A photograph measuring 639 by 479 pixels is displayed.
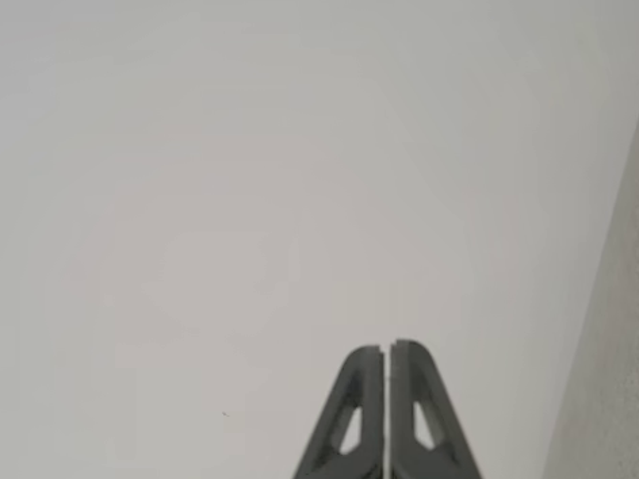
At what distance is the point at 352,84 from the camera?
1.919 feet

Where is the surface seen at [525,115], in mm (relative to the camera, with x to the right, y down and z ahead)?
(182, -109, 590)

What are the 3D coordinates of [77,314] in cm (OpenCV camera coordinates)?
(-22.3, 7.0, 64.0)

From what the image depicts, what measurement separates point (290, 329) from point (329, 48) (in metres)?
0.26

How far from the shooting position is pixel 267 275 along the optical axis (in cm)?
62.9

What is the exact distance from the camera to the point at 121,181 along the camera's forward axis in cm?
60.5

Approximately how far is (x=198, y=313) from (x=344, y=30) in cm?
28.5

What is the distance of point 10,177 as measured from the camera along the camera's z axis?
0.60 meters

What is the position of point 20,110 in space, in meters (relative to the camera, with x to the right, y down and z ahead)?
(-0.244, -0.105, 0.584)

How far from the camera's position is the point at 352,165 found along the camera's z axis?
0.61 meters

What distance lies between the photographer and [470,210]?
0.61 m

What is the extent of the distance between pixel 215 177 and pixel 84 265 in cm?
14.5

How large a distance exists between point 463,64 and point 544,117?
87 millimetres

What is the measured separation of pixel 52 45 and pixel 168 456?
399mm

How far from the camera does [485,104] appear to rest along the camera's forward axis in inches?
23.15

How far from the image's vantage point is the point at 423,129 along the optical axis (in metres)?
0.60

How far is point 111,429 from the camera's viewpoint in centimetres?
67.8
